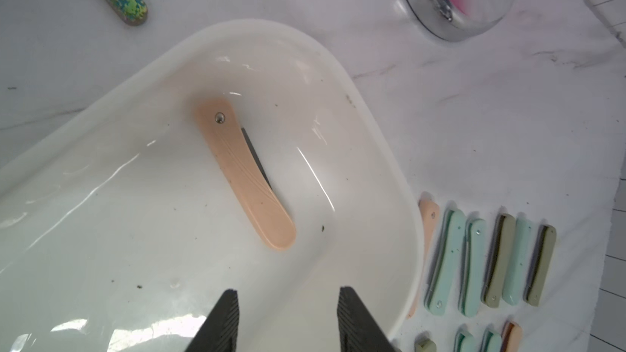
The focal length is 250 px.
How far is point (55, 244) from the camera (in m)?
0.121
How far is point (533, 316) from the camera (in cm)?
35.8
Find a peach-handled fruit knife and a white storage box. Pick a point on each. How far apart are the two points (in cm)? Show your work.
Peach-handled fruit knife: pixel (244, 175), depth ≈ 15.4 cm
White storage box: pixel (80, 241), depth ≈ 12.5 cm
Difference in the image plane ≈ 8.2 cm
Depth difference = 15.4 - 12.5 = 2.9 cm
Total distance = √(difference in the image plane² + depth difference²) = √(8.2² + 2.9²) = 8.7 cm
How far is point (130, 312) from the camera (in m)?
0.137
